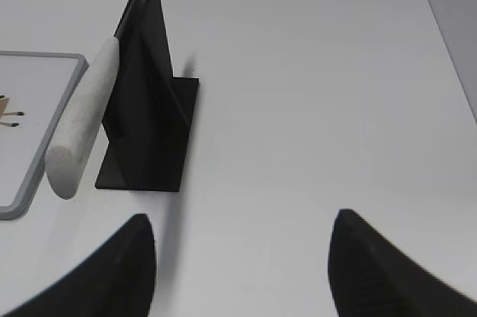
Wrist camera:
Seen from the wrist camera, the black stand at pixel [147, 119] is offset from the fingertips by 3.2 inches to the left.
